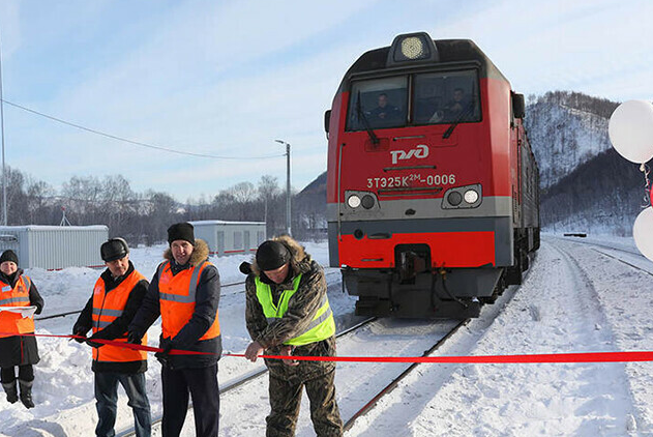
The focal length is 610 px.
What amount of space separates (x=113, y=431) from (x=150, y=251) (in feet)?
146

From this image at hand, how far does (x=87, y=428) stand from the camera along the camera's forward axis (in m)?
5.08

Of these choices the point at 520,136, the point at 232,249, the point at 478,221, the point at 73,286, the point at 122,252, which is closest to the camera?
the point at 122,252

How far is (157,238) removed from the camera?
77.5m

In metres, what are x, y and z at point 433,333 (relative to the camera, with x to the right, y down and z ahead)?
(1.65, 1.80, 9.53)

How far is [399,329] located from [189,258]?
6.19 m

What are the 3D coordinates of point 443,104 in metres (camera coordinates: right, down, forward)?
(1.65, -1.62, 8.88)

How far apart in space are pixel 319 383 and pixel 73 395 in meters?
3.33

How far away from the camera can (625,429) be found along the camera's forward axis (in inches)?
190

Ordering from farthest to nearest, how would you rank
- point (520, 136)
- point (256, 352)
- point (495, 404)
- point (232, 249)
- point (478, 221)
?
point (232, 249)
point (520, 136)
point (478, 221)
point (495, 404)
point (256, 352)

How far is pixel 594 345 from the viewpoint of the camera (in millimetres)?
8206

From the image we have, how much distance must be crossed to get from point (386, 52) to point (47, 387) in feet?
21.5

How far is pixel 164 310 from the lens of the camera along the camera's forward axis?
174 inches

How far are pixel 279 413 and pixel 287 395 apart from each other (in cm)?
14

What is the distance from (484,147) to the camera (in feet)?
28.0

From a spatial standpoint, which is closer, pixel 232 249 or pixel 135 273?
pixel 135 273

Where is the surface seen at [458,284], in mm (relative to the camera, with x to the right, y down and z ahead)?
(1900, 955, 8909)

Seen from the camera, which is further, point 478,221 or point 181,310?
point 478,221

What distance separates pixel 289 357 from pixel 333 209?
17.5 feet

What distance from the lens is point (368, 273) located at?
9222 millimetres

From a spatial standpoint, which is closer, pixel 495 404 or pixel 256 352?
pixel 256 352

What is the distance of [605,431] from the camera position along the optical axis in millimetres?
4867

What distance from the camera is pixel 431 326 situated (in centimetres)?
1023
